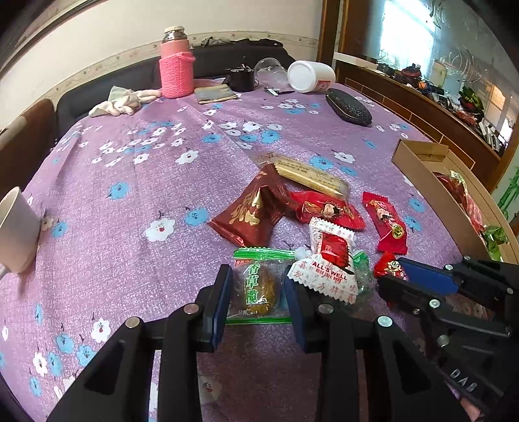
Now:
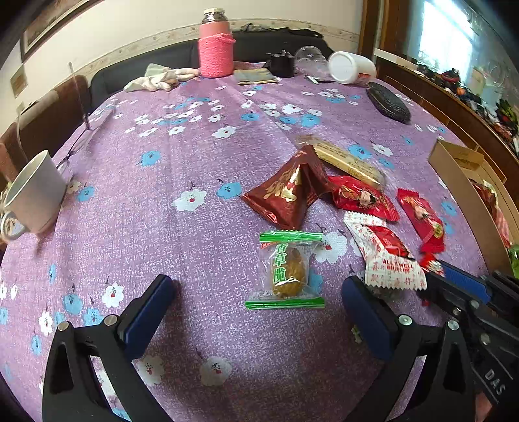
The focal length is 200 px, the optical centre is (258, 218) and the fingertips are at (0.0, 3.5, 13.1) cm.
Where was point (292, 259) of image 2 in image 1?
[264, 280]
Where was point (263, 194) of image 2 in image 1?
[228, 219]
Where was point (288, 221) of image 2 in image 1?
[255, 244]
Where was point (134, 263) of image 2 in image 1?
[115, 297]
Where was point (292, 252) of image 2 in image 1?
[264, 272]
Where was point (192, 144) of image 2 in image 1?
[157, 173]
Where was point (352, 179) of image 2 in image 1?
[314, 194]
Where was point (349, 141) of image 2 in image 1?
[310, 153]
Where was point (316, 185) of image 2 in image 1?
[278, 205]
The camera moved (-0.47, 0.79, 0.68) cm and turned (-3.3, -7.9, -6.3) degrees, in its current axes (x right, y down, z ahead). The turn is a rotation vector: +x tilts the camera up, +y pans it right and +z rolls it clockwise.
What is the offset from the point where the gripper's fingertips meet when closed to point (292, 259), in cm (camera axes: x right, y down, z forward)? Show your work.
Same point in image 1: (264, 280)
Lens distortion: small
With the camera's turn undone = (264, 280) rotated by (3.3, 7.9, 6.3) degrees = (285, 270)
Disparity in y = 270 - 259 = 11 px
Pixels from centre = 270 - 218 = 52 px
Depth = (focal length × move down - pixels from centre × move ahead) / disparity = (200 × 0.79 - 52 × 0.68) / 11 = (158 - 35.36) / 11 = 122.64 / 11 = 11.1 cm
Right of the camera = (x - centre x) × depth / focal length = (292 - 258) × 11.1 / 200 = 1.9 cm
Down from the camera = (y - centre y) × depth / focal length = (259 - 218) × 11.1 / 200 = 2.3 cm
Offset = (right, down, depth) - fingertips = (1.9, 2.3, 11.1) - (0.0, 3.5, 13.1) = (1.9, -1.2, -2.0) cm
Between the fingers? maybe
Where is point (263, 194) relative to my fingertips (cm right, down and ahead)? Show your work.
Same point in image 1: (228, 219)
Lens distortion: small
With the camera's turn undone = (228, 219) rotated by (3.3, 7.9, 6.3) degrees = (256, 206)
Disparity in y = 206 - 194 = 12 px
Pixels from centre = 206 - 218 = -12 px
Depth = (focal length × move down - pixels from centre × move ahead) / disparity = (200 × 0.79 - (-12) × 0.68) / 12 = (158 - (-8.16)) / 12 = 166.16 / 12 = 13.8 cm
Right of the camera = (x - centre x) × depth / focal length = (263 - 258) × 13.8 / 200 = 0.3 cm
Down from the camera = (y - centre y) × depth / focal length = (194 - 218) × 13.8 / 200 = -1.7 cm
Offset = (right, down, depth) - fingertips = (0.3, -1.7, 13.8) - (0.0, 3.5, 13.1) = (0.3, -5.2, 0.7) cm
Between the fingers? no
